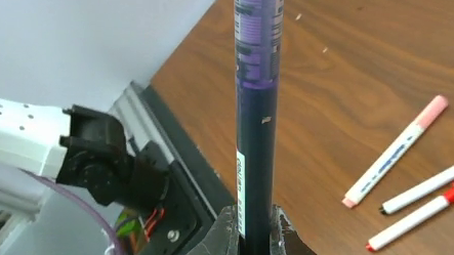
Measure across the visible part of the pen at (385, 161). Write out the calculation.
Physical span: about 12.3 cm
Edge pixels: (345, 205), (444, 98)
Apparent span = sqrt((444 - 345)^2 + (205 - 98)^2) = 146 px
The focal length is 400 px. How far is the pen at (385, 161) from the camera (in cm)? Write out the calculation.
Depth = focal length * physical span / apparent span = 400 * 12.3 / 146 = 33.7 cm
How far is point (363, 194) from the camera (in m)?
0.351
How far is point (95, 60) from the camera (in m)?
0.681
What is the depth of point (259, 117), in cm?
9.4
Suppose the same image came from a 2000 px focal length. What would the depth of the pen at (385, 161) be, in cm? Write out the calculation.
Depth = focal length * physical span / apparent span = 2000 * 12.3 / 146 = 168.5 cm
